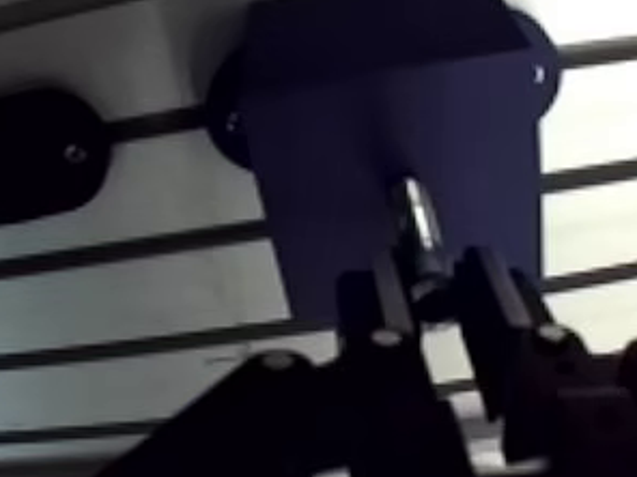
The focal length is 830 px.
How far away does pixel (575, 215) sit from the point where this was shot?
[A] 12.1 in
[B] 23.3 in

[A]

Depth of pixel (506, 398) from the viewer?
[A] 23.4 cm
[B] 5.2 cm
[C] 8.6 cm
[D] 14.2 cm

[D]

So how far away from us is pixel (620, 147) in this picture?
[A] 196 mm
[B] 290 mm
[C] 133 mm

[B]

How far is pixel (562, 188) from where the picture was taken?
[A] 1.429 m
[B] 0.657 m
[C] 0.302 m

[C]

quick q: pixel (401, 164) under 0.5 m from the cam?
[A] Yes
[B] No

[A]

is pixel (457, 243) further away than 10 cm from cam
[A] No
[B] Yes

[B]

